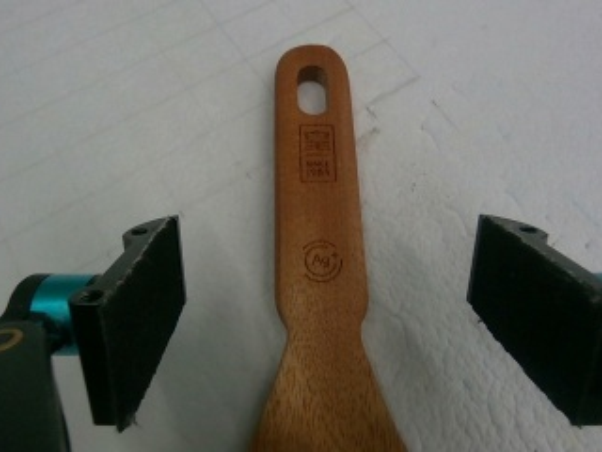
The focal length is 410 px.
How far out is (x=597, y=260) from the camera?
0.125 m

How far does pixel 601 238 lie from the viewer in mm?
128

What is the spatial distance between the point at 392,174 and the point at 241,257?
54 millimetres

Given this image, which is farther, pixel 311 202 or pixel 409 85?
pixel 409 85

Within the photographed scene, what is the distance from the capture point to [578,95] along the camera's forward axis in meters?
0.147

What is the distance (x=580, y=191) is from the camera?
0.133 meters

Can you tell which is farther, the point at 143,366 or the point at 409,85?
the point at 409,85

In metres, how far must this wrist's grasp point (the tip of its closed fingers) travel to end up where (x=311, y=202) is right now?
0.013

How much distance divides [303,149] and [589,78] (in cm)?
11.2

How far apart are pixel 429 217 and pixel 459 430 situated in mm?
59

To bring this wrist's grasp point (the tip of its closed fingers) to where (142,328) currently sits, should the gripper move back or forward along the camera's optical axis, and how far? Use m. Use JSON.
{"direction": "back", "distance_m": 0.041}

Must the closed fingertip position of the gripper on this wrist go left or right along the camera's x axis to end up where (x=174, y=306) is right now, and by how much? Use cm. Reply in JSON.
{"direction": "left", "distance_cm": 3.1}

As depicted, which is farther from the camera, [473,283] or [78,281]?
[473,283]

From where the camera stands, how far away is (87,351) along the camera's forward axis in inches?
2.40

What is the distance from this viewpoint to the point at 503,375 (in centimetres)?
11.1

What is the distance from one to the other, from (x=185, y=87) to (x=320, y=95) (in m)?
0.047

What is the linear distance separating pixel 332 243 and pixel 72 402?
7.9 cm

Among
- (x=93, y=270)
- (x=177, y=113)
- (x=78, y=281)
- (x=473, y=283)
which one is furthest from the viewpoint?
(x=177, y=113)

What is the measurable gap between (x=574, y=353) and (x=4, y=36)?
19.1 centimetres

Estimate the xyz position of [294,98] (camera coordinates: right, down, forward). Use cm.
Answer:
(-0.2, -4.0, 12.9)

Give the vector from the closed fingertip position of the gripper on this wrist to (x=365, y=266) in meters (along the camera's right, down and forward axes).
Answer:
(0.015, 0.005, 0.007)

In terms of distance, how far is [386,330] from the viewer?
0.114 m

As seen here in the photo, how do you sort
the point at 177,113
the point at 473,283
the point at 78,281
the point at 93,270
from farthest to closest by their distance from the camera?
the point at 177,113
the point at 93,270
the point at 473,283
the point at 78,281

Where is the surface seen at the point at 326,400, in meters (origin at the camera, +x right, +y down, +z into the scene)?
(0.006, 0.041, 0.097)

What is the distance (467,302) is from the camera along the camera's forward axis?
0.118 m

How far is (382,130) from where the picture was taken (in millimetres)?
137

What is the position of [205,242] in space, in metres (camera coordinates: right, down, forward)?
(-0.028, 0.005, 0.120)
